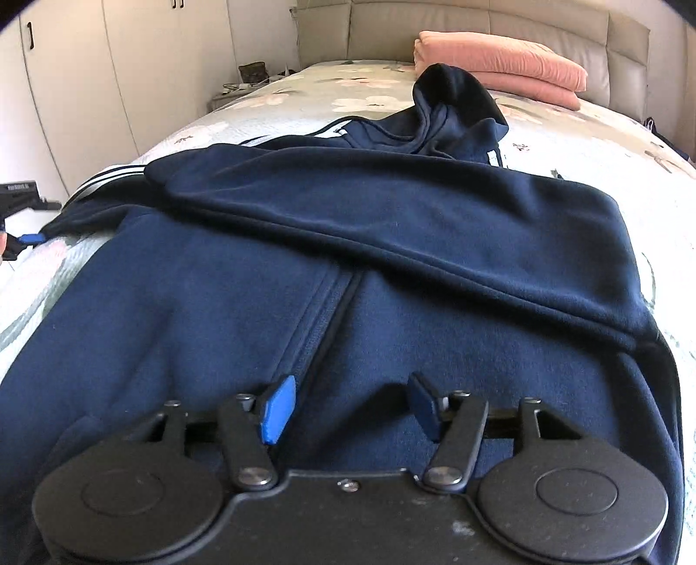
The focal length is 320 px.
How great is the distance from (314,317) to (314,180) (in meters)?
0.17

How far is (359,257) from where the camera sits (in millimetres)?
222

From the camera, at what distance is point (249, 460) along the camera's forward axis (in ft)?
0.20

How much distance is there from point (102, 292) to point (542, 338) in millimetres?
335

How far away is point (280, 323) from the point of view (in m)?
0.19

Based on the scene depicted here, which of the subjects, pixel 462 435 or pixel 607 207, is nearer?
pixel 462 435

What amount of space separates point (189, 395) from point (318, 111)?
1.949 feet

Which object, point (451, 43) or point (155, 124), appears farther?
point (155, 124)

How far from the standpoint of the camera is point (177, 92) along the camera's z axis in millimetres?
1220

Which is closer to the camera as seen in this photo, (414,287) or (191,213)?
(414,287)

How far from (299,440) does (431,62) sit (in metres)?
1.13

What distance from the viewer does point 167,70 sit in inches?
42.71

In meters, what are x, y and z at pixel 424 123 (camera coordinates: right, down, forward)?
(0.099, -0.242, 0.377)

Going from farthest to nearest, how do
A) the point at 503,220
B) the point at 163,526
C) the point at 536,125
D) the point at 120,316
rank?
the point at 536,125
the point at 503,220
the point at 120,316
the point at 163,526

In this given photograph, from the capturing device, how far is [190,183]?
0.28 m

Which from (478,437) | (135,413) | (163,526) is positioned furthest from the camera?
(135,413)

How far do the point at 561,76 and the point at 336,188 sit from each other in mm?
1061

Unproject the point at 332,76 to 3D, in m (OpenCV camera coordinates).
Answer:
(-0.066, -0.814, 0.946)

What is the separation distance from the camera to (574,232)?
23.1 centimetres

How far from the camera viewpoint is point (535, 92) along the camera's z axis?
77.4 cm

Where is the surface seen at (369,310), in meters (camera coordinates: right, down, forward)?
(0.011, 0.005, 0.190)

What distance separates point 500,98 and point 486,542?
1021 mm

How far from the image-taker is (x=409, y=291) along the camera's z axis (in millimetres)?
201
